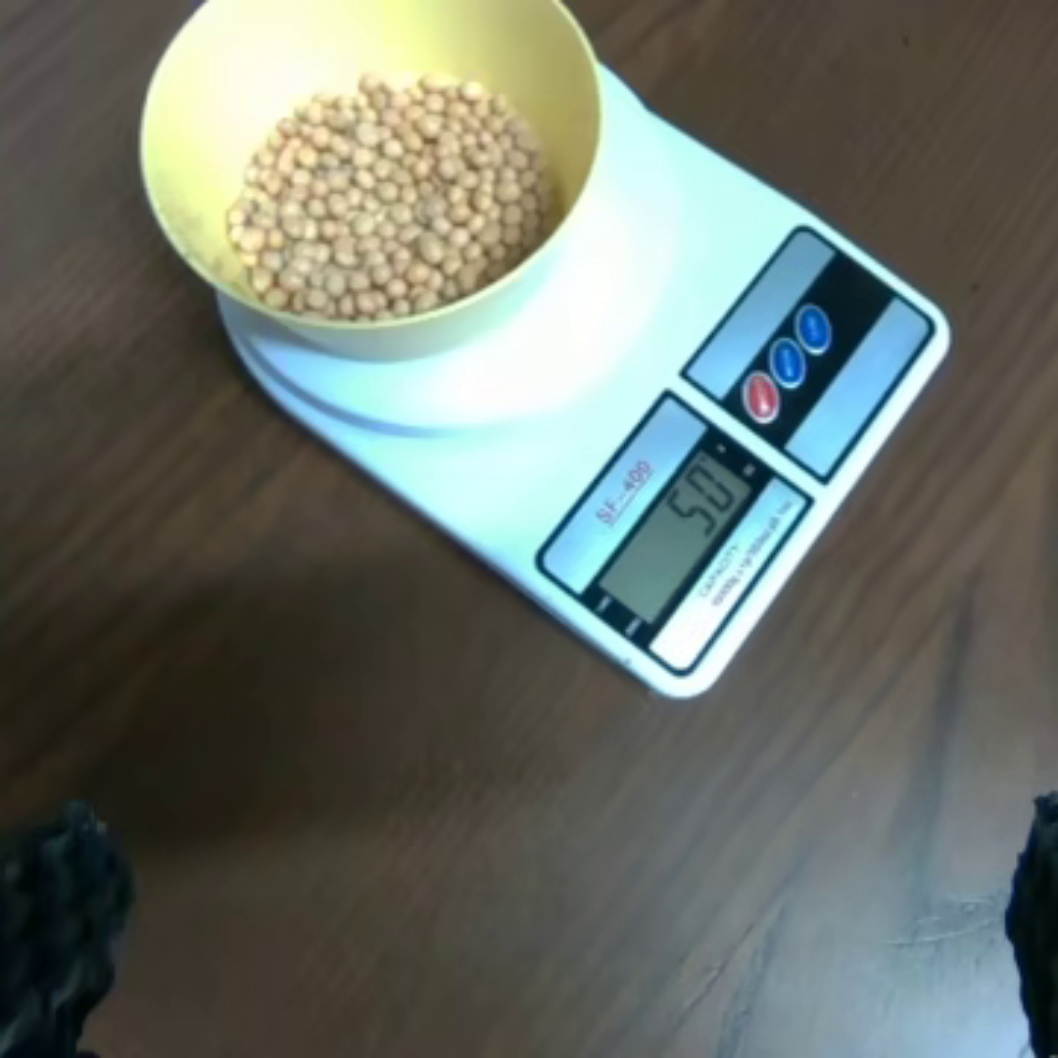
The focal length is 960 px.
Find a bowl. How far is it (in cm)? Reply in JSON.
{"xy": [374, 171], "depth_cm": 28.0}
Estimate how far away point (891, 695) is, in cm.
28.1
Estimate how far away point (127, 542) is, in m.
0.293
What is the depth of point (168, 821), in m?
0.269
